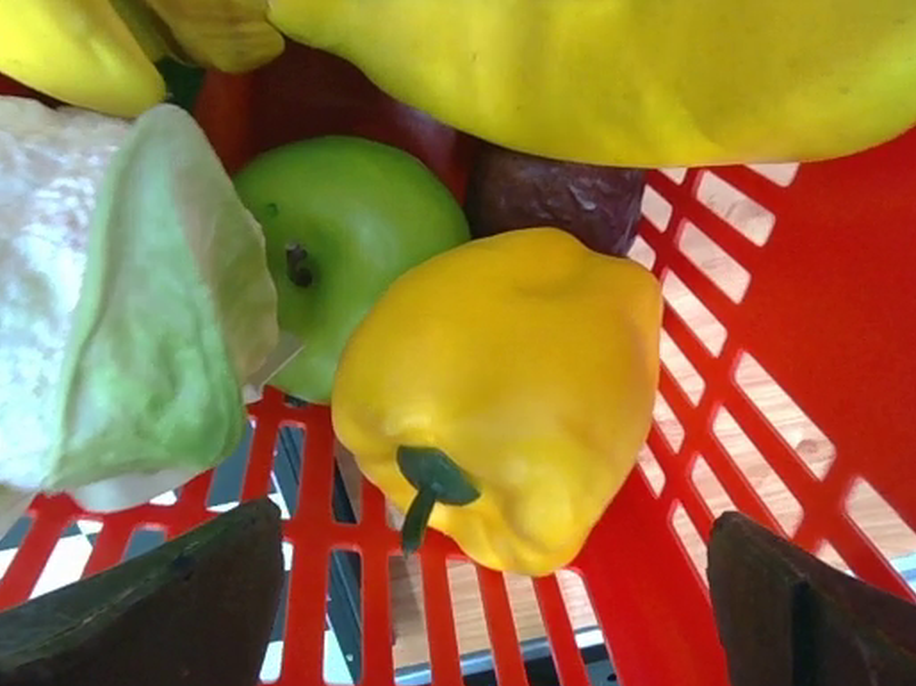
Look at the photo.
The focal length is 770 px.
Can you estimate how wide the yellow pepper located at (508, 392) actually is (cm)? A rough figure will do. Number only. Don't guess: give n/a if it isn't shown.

7

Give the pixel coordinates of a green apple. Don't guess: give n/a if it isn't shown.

(337, 225)

